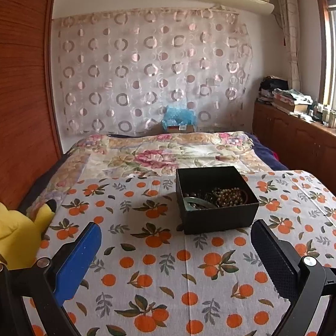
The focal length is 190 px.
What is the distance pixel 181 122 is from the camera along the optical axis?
6.453 ft

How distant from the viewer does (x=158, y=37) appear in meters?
1.664

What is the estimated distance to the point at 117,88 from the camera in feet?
6.225

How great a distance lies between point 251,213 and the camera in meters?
0.288

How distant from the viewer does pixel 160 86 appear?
1.955m

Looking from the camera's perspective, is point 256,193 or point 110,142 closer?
point 256,193

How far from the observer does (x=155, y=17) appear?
5.074 ft

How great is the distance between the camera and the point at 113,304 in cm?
18.9

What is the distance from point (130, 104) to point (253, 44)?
1.673 meters

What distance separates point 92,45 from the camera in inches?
63.61

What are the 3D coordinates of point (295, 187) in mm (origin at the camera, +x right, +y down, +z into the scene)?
(332, 49, 400)

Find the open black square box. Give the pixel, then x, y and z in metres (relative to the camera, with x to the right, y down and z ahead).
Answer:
[215,198], at (0.098, 0.064, 0.369)

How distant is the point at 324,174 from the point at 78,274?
5.454ft

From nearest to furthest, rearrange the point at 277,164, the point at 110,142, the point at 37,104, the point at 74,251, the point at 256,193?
1. the point at 74,251
2. the point at 256,193
3. the point at 37,104
4. the point at 277,164
5. the point at 110,142

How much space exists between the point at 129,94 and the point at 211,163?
1333 mm

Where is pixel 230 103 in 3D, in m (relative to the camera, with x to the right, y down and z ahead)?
(0.735, -0.770, 2.054)

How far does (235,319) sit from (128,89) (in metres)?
2.113

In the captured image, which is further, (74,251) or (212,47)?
(212,47)
